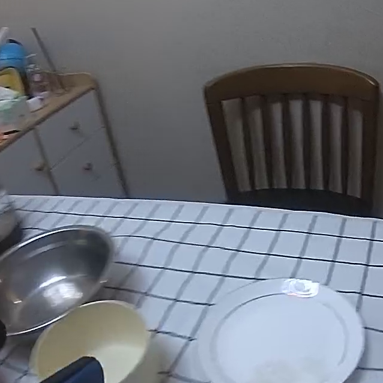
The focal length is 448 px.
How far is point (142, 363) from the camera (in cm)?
34.9
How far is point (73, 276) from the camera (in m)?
0.519
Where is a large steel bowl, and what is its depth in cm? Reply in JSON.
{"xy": [45, 278], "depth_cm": 52.1}
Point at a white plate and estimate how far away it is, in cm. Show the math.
Position in the image: (280, 341)
Opposite edges: (198, 344), (365, 344)
Size in the image = 365 - 198 = 167 px
True size ≈ 15.4 cm
Depth = focal length * true size / size in the image = 448 * 15.4 / 167 = 41.3 cm
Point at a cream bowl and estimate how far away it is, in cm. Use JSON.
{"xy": [125, 347], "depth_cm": 41.4}
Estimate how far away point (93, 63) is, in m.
1.207
